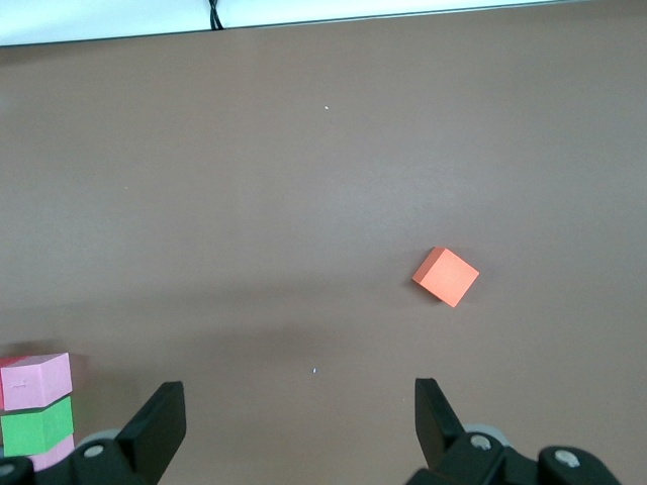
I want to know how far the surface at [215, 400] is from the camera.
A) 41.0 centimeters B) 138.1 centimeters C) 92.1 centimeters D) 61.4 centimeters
D) 61.4 centimeters
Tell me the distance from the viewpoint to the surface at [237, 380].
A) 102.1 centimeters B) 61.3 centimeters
B) 61.3 centimeters
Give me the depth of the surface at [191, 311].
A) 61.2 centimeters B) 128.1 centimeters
A) 61.2 centimeters
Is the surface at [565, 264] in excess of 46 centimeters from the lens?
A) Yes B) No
A) Yes
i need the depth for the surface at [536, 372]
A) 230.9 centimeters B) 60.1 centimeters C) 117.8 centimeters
B) 60.1 centimeters
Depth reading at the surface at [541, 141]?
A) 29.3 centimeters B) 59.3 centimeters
B) 59.3 centimeters
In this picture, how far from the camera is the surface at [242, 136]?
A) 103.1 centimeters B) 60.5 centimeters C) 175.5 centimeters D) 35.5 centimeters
B) 60.5 centimeters
